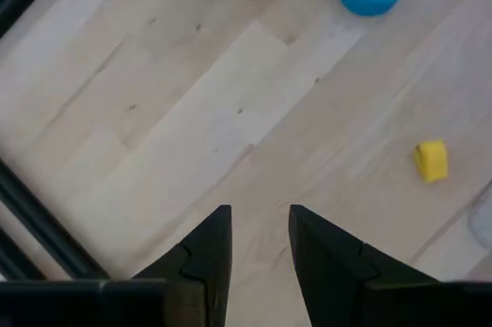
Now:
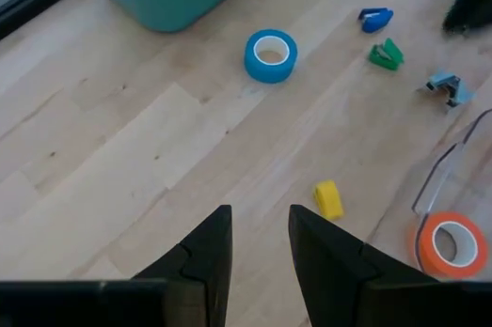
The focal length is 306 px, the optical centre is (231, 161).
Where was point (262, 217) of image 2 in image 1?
[354, 176]
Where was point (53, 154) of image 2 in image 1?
[132, 107]
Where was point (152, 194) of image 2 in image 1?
[237, 151]
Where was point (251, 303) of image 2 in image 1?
hidden
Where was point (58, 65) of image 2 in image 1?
[123, 3]
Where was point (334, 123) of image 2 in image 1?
[447, 67]
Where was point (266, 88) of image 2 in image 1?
[364, 23]
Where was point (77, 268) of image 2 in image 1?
[170, 221]
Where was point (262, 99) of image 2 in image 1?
[359, 37]
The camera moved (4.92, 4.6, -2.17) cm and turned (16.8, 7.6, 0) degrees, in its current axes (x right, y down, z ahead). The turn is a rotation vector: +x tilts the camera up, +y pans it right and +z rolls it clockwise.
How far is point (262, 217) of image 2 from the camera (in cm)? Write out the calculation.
Match in image 1: (354, 176)
Lens distortion: small
Without the rotation = (354, 176) rotated by (-16.8, -7.6, 0) degrees = (314, 267)
Parallax in x = 314 - 262 = 52 px
Pixels from centre = 314 - 231 = 83 px
Depth = (focal length × move right - pixels from centre × move ahead) / parallax = (306 × 4.92 - 83 × (-2.17)) / 52 = (1505.52 - (-180.11)) / 52 = 1685.63 / 52 = 32.4 cm
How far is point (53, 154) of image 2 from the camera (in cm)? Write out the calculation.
Match in image 1: (132, 107)
Lens distortion: small
Without the rotation = (132, 107) rotated by (-16.8, -7.6, 0) degrees = (86, 197)
Parallax in y = 197 - 154 = 43 px
Pixels from centre = 197 - 161 = 36 px
Depth = (focal length × move down - pixels from centre × move ahead) / parallax = (306 × 4.6 - 36 × (-2.17)) / 43 = (1407.6 - (-78.12)) / 43 = 1485.72 / 43 = 34.6 cm
